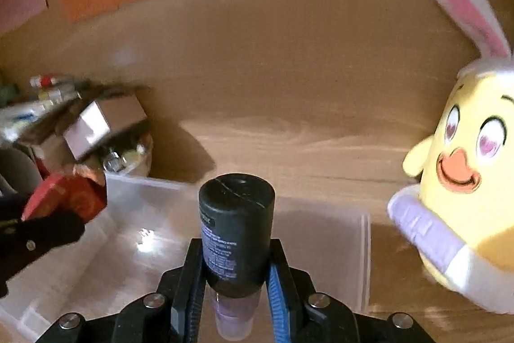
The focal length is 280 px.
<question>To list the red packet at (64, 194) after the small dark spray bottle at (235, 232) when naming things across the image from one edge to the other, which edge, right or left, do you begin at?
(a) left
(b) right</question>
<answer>b</answer>
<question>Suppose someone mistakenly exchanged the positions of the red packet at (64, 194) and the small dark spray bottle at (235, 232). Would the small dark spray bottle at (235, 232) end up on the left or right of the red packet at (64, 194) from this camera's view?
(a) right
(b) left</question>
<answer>b</answer>
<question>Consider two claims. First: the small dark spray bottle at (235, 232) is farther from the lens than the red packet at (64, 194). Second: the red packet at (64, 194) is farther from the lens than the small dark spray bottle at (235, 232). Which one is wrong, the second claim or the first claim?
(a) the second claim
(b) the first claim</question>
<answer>b</answer>
